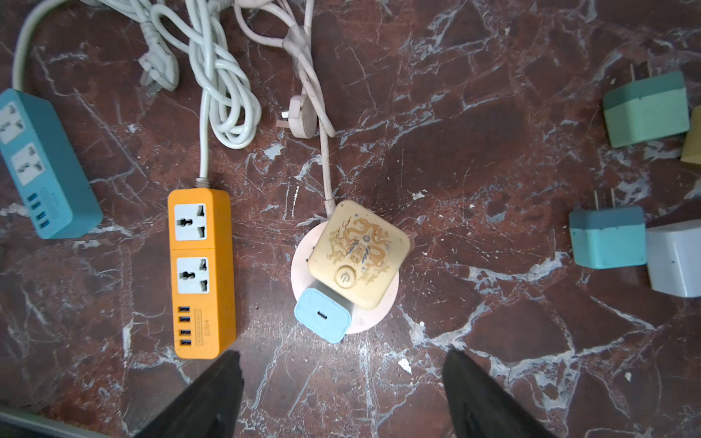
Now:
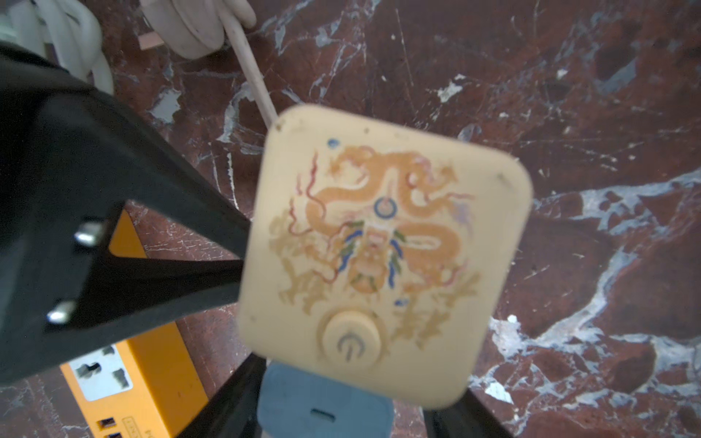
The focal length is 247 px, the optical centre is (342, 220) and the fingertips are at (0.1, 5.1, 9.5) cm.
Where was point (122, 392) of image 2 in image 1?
[201, 293]
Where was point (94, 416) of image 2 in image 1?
[178, 303]
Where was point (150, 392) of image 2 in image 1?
[217, 298]
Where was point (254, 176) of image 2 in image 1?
[307, 202]
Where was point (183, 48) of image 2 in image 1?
[297, 134]
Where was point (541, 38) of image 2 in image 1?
[466, 186]
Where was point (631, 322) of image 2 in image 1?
[481, 344]
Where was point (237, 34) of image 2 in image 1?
[324, 139]
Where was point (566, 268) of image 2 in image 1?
[455, 304]
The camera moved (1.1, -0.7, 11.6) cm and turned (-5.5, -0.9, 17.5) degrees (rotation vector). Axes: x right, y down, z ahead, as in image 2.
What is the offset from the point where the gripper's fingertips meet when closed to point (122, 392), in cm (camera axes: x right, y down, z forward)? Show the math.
Match in image 1: (201, 293)
Lens distortion: small
With the camera's turn undone = (201, 293) rotated by (5.5, 0.9, -17.5) degrees = (234, 304)
Parallax in x = 234 - 122 = 112 px
Pixels from centre = 234 - 342 = -108 px
Depth = (focal length * move right - pixels from centre * move ahead) / parallax = (247 * 1.1 - (-108) * 11.6) / 112 = (271.7 - (-1252.8)) / 112 = 1524.5 / 112 = 13.6 cm
Right of the camera ≈ -12.1 cm
Down from the camera ≈ 8.9 cm
From the fingertips = (right, down, depth) - fingertips = (-12.1, 8.9, 13.6) - (0.1, 5.1, 9.5) = (-12.2, 3.8, 4.1) cm
Between the fingers? no
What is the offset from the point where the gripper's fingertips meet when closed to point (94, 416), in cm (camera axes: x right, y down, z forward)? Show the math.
Match in image 1: (178, 303)
Lens distortion: small
With the camera's turn undone = (178, 303) rotated by (5.5, 0.9, -17.5) degrees = (217, 319)
Parallax in x = 217 - 94 = 123 px
Pixels from centre = 217 - 342 = -125 px
Depth = (focal length * move right - pixels from centre * move ahead) / parallax = (247 * 1.1 - (-125) * 11.6) / 123 = (271.7 - (-1450)) / 123 = 1721.7 / 123 = 14.0 cm
Right of the camera ≈ -14.1 cm
Down from the camera ≈ 10.4 cm
From the fingertips = (right, down, depth) - fingertips = (-14.1, 10.4, 14.0) - (0.1, 5.1, 9.5) = (-14.2, 5.3, 4.5) cm
Between the fingers? no
